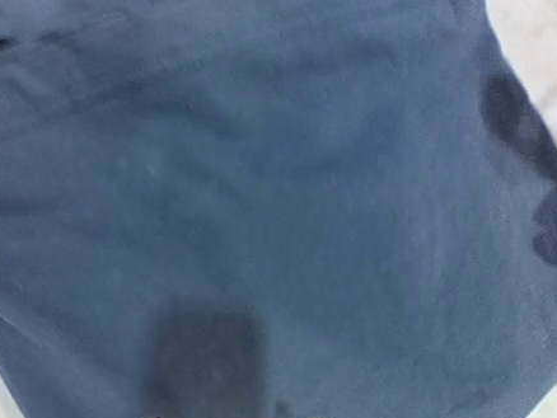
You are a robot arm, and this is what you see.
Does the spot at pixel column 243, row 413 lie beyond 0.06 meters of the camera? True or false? true
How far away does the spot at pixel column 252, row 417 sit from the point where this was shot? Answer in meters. approximately 0.14 meters
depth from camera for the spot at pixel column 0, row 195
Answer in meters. approximately 0.13 meters
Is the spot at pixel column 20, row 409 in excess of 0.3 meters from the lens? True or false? false
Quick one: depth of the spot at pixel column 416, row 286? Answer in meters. approximately 0.16 meters
